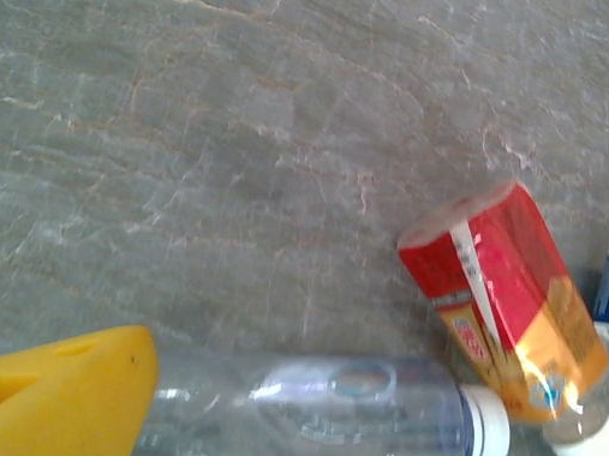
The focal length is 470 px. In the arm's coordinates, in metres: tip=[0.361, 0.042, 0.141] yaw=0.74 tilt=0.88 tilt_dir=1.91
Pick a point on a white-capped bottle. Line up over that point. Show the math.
White-capped bottle: pixel (257, 407)
Spot straight below the gripper: (260, 345)
Gap right in the image ≈ 0.001 m
Gap up in the image ≈ -0.024 m
Image right, in the arm's axes = (cos(yaw), sin(yaw)) = (cos(0.74), sin(0.74)) = (0.738, 0.674)
Image up, in the arm's axes = (-sin(yaw), cos(yaw)) = (-0.674, 0.738)
Move = gap right · image right + gap up · image up = 0.001 · (0.738, 0.674) + (-0.024) · (-0.674, 0.738) = (0.017, -0.017) m
Target = tip + move = (0.361, 0.042) + (0.017, -0.017) = (0.378, 0.025) m
Length of the move = √(0.017² + (-0.017)²) = 0.024 m
Lined up already (within 0.02 m)? 0.024 ≥ 0.02, so no
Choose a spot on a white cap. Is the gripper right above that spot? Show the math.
White cap: pixel (487, 409)
Spot straight below the gripper: (260, 345)
Gap right in the image ≈ 0.085 m
Gap up in the image ≈ -0.025 m
Image right, in the arm's axes = (cos(yaw), sin(yaw)) = (cos(0.74), sin(0.74)) = (0.738, 0.674)
Image up, in the arm's axes = (-sin(yaw), cos(yaw)) = (-0.674, 0.738)
Move = gap right · image right + gap up · image up = 0.085 · (0.738, 0.674) + (-0.025) · (-0.674, 0.738) = (0.080, 0.039) m
Target = tip + move = (0.361, 0.042) + (0.080, 0.039) = (0.441, 0.081) m
Length of the move = √(0.080² + 0.039²) = 0.089 m
Lined up (within 0.02 m)? 0.089 ≥ 0.02, so no
